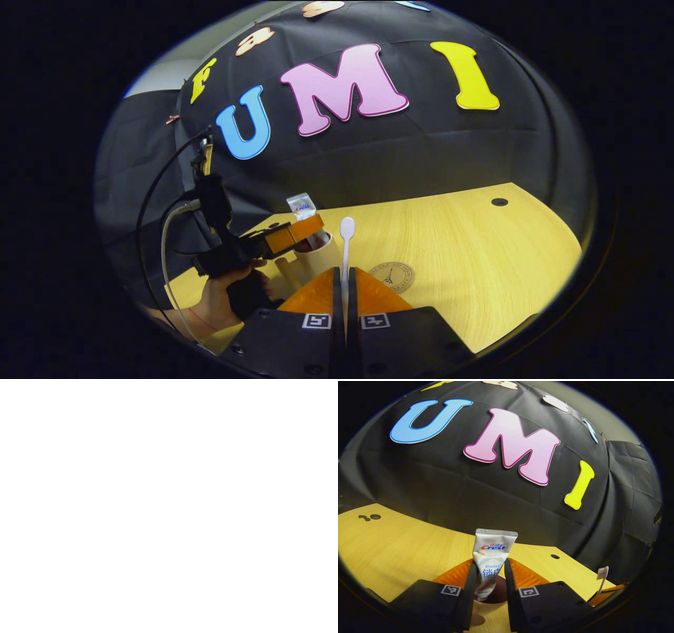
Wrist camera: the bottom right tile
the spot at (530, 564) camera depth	14.4in.
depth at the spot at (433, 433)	9.9in.
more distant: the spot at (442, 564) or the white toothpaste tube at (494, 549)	The spot at (442, 564).
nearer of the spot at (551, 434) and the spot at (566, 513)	The spot at (551, 434).
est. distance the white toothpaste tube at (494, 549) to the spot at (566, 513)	21.8in.
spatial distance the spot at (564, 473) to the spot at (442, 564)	23.9in.
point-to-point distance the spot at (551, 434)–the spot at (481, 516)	20.9in.
